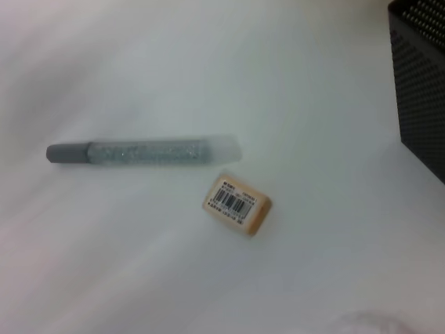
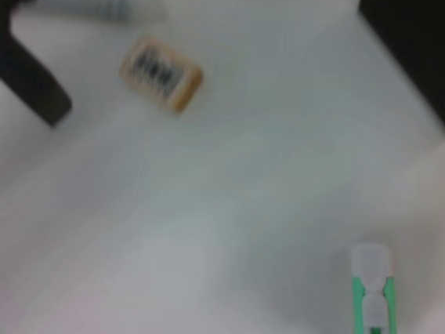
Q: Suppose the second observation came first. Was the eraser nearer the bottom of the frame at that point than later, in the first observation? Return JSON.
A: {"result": "no"}
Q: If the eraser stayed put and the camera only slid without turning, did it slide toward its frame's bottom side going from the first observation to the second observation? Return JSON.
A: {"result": "yes"}
